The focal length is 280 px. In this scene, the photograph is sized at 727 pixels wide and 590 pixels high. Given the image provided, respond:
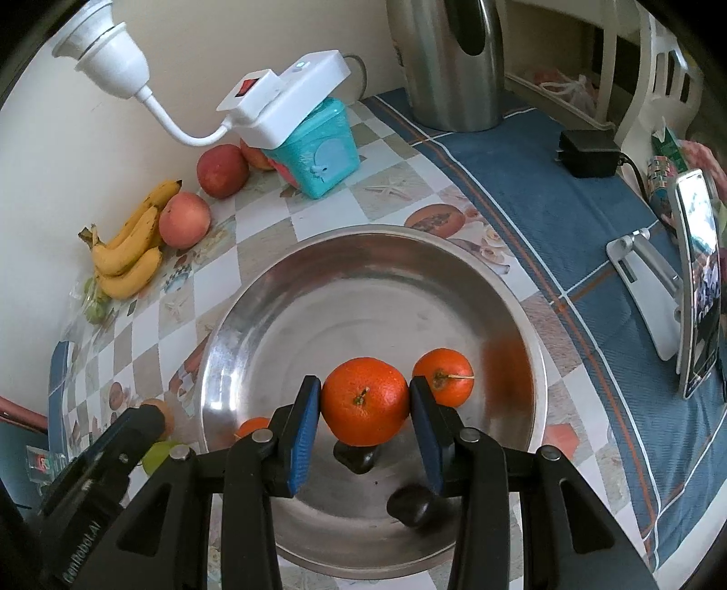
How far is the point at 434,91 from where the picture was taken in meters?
0.234

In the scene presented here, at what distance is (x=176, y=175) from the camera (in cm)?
33.1

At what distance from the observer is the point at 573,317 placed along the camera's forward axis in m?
0.158

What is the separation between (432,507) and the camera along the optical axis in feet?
0.421

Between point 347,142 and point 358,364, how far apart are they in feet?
0.728

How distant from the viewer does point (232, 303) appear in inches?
7.94

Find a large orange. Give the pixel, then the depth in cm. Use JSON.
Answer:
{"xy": [365, 404], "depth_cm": 10.7}

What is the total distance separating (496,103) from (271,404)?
0.389 m

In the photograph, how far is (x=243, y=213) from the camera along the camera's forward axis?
296 millimetres

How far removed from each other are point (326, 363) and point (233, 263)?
0.152 m

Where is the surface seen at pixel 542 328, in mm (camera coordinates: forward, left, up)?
(162, -124, -11)

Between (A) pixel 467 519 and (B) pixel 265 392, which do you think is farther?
(B) pixel 265 392

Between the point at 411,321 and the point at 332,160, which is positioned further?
the point at 332,160

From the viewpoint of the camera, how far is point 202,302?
0.257 m

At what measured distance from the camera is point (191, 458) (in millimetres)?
62

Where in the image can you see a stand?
[700, 290]

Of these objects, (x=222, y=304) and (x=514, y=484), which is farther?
(x=222, y=304)

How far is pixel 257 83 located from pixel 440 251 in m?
0.182

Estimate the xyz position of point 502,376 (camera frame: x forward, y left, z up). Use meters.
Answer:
(0.150, -0.085, -0.039)
